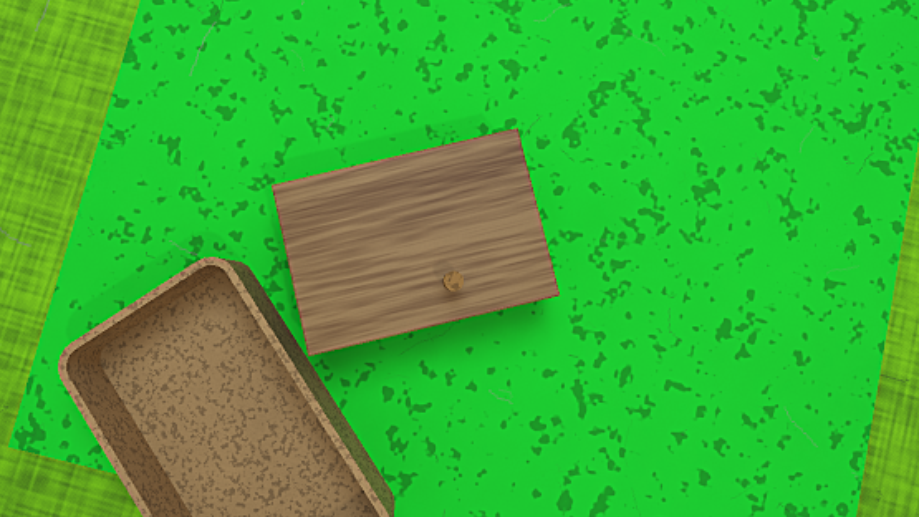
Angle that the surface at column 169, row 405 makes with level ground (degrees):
0 degrees
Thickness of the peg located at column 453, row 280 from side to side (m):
0.006 m
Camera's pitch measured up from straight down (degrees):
4 degrees
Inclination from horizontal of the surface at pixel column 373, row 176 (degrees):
0 degrees
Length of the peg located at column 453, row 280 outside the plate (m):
0.011 m
